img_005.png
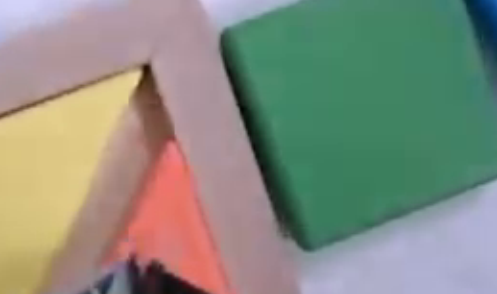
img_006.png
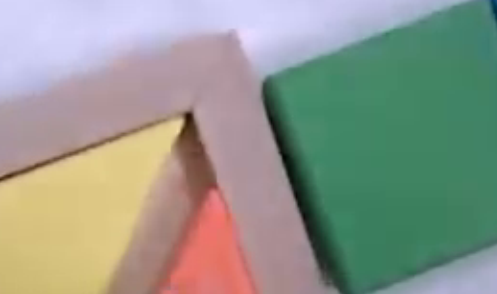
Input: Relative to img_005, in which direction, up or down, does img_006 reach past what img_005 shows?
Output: up
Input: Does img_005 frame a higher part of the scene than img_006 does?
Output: no
